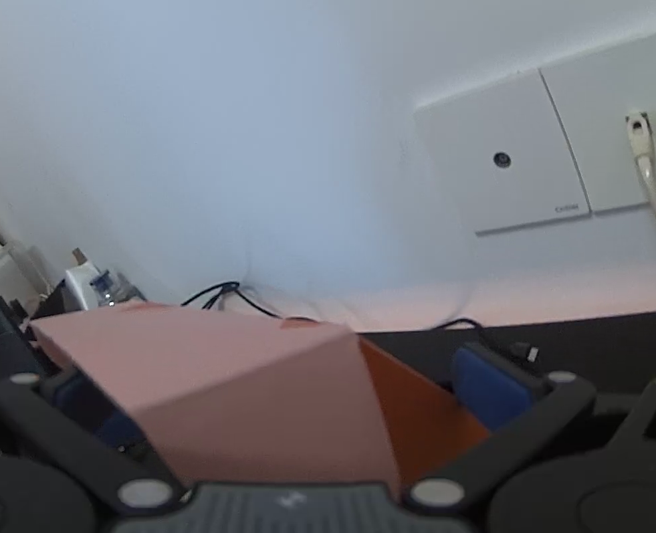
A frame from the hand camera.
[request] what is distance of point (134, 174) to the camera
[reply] 50.6 cm
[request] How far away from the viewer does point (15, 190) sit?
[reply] 77.1 cm
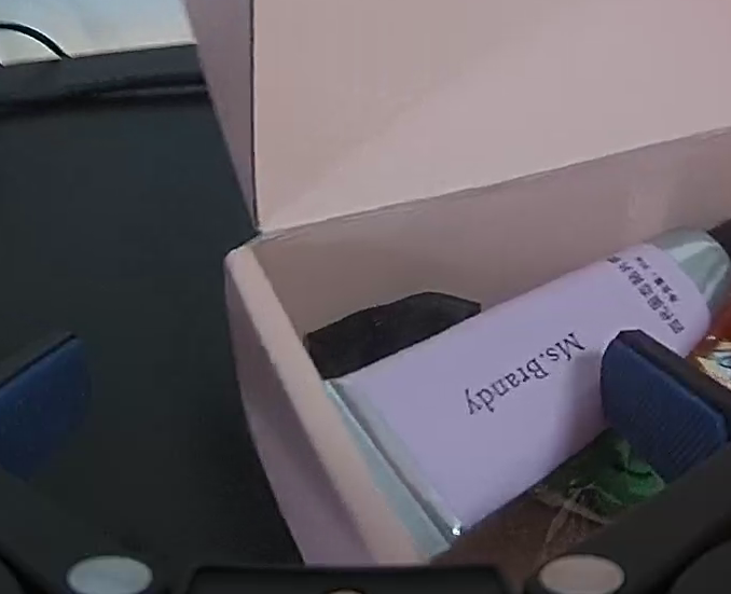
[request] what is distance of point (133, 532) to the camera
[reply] 16.5 cm
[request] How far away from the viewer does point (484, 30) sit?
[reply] 18.8 cm
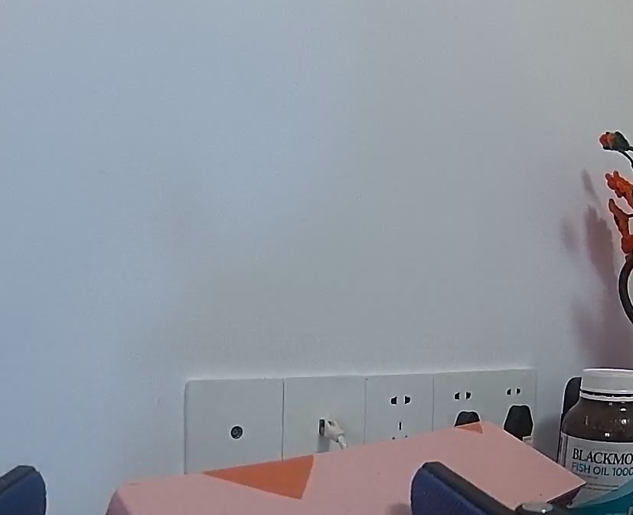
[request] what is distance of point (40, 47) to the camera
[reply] 41.7 cm
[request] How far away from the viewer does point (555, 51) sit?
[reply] 75.8 cm
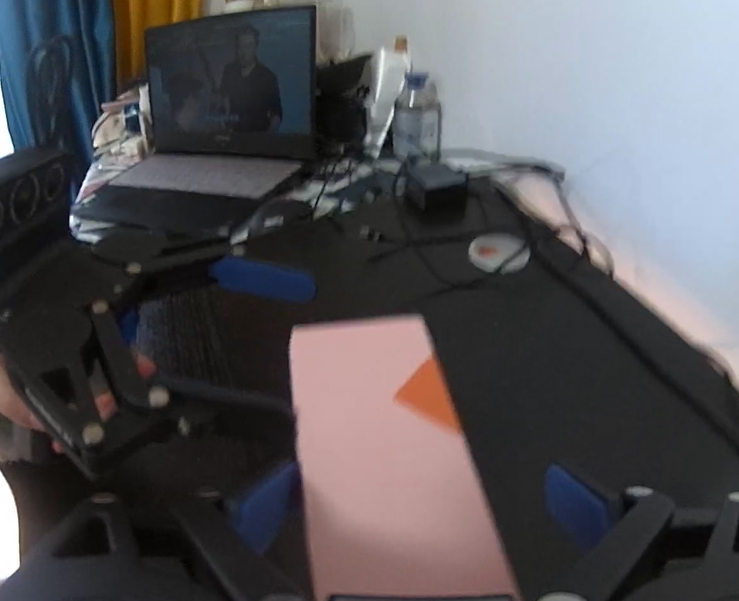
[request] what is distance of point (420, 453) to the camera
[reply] 14.5 cm
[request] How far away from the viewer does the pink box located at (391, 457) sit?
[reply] 14.4 cm
